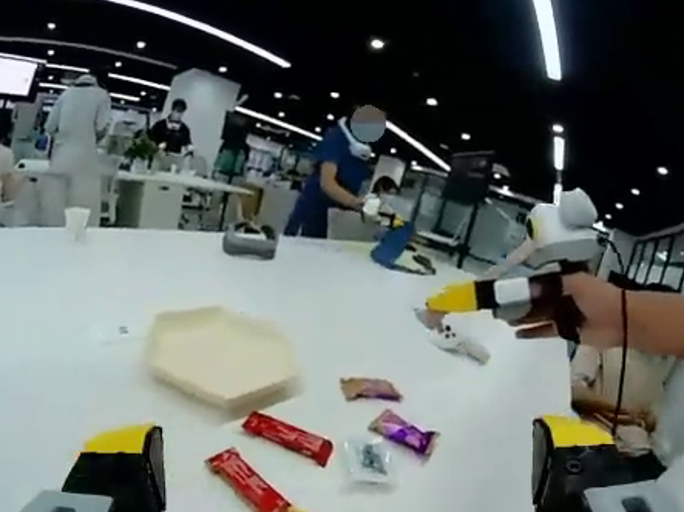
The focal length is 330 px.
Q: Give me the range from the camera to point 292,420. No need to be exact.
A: 34 cm
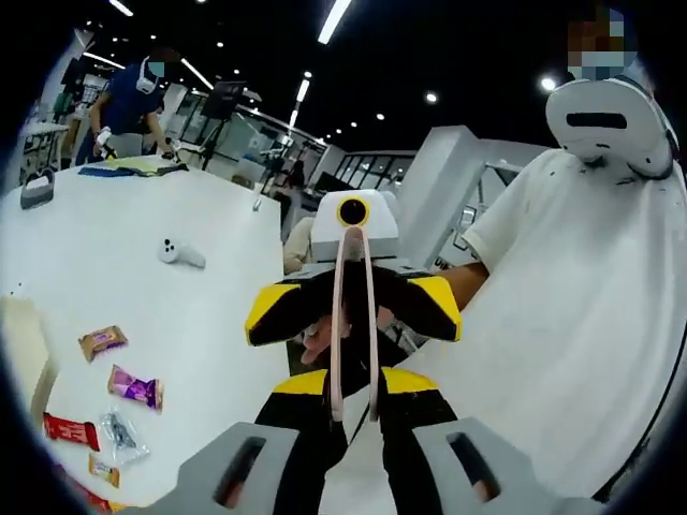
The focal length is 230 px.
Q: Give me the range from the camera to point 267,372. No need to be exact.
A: 34 cm
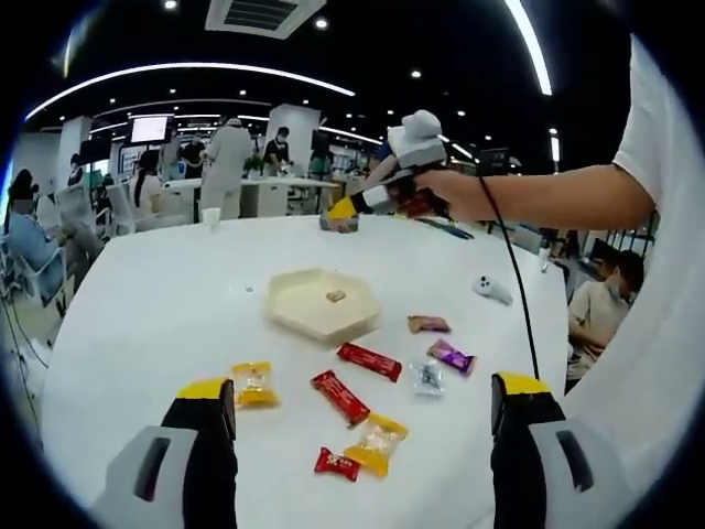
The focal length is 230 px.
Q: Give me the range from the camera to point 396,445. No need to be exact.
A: 20 cm
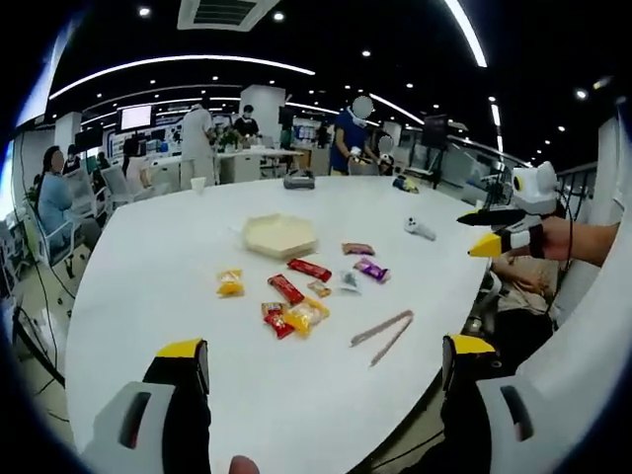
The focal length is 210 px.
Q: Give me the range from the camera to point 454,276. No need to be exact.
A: 49 cm
